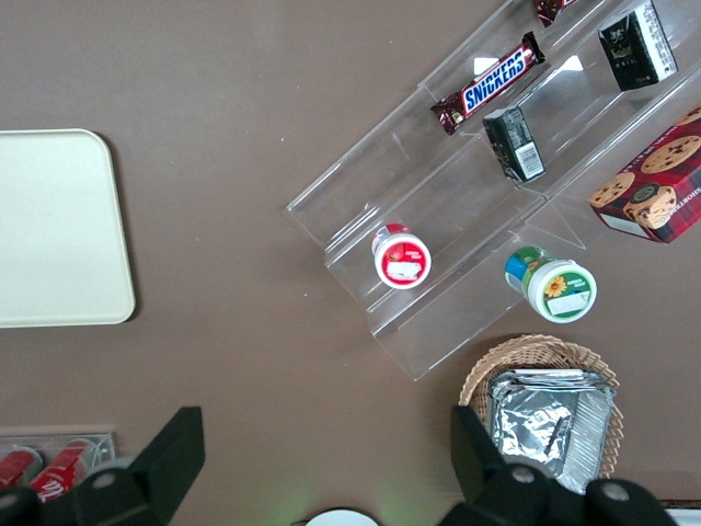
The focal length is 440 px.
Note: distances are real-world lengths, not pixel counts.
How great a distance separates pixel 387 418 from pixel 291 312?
217 millimetres

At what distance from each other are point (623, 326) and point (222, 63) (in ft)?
2.084

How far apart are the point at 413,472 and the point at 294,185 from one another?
470 millimetres

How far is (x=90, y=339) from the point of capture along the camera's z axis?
23.69 inches

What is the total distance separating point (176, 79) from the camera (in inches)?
20.21

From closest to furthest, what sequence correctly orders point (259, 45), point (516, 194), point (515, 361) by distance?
point (259, 45)
point (516, 194)
point (515, 361)

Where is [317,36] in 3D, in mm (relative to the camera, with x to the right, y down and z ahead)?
(-47, -259, 506)

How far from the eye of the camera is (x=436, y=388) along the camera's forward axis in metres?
0.640

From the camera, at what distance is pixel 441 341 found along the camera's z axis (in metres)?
0.533

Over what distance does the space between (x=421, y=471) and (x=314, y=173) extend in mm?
478

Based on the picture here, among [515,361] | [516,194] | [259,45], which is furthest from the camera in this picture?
[515,361]

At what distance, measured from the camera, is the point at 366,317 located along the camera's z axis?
1.960 ft

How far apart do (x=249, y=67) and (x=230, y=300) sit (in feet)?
0.970

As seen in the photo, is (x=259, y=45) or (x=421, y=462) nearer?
(x=259, y=45)

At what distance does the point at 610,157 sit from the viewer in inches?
21.12

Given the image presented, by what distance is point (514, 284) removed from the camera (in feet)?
1.380

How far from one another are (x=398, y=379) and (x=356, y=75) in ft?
1.360

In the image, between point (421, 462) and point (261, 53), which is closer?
point (261, 53)

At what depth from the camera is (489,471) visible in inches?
4.11

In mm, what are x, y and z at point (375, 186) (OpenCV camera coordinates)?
(23, -93, 555)

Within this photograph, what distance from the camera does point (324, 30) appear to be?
1.656 feet

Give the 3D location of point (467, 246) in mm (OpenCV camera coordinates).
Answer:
(145, -18, 573)

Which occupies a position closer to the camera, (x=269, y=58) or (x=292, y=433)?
(x=269, y=58)
